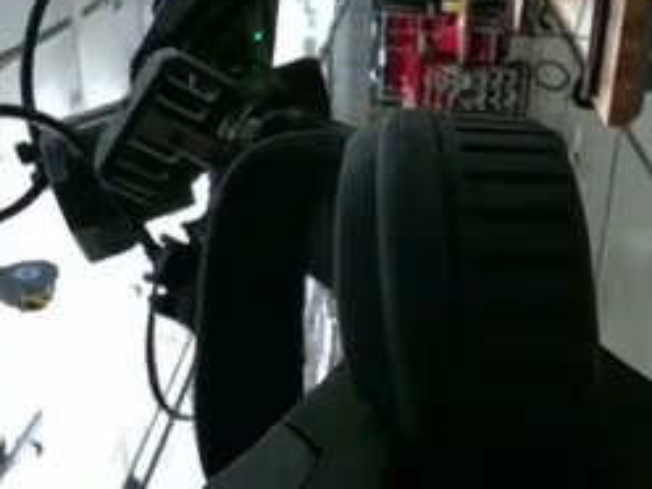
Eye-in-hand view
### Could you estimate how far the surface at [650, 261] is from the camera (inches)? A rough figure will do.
168 inches

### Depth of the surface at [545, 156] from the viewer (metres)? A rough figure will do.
0.09 metres

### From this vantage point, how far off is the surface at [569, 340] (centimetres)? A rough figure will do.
8 centimetres

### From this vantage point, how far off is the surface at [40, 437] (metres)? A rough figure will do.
3.83 metres

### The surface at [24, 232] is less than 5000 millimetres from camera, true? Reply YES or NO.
YES

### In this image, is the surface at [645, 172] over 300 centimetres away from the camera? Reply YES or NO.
YES

